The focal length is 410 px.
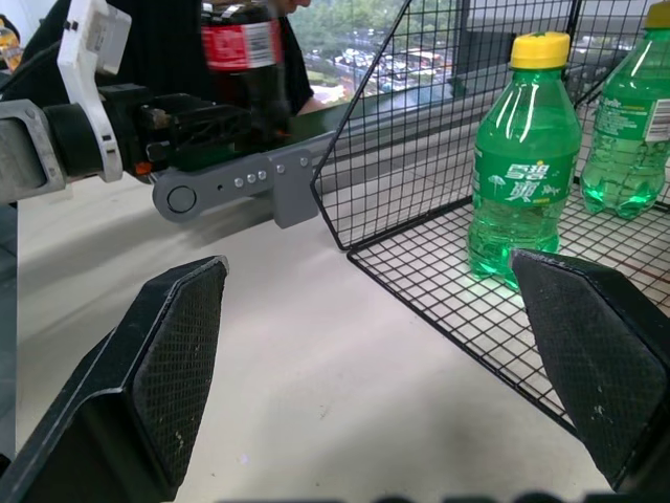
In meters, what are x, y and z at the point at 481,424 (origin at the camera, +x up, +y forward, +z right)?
(-0.088, 0.208, 0.077)

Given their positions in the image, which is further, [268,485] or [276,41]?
[276,41]

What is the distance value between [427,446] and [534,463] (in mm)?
48

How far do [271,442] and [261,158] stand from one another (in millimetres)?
223

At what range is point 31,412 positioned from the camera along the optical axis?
236 millimetres

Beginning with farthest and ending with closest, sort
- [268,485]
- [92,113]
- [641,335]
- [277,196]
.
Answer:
[277,196]
[92,113]
[268,485]
[641,335]

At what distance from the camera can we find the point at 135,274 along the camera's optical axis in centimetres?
35.0

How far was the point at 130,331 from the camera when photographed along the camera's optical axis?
6.6cm

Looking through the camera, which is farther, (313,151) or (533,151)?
(313,151)

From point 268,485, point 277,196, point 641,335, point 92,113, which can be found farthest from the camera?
point 277,196

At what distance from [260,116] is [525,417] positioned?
11.29 inches

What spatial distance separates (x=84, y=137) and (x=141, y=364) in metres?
0.251

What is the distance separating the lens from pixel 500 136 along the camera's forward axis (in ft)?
0.796

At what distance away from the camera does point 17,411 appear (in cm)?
23.8

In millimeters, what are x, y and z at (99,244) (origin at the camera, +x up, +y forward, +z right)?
(5, 398, -222)

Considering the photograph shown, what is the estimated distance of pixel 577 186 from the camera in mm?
417

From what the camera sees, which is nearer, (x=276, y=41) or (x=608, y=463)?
(x=608, y=463)

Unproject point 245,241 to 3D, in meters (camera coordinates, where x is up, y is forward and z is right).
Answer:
(0.008, 0.377, -0.076)

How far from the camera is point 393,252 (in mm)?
346

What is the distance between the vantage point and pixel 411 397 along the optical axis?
0.737 ft

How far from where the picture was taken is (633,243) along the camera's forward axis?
325 millimetres

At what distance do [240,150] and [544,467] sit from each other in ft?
0.976

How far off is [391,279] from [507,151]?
0.122m
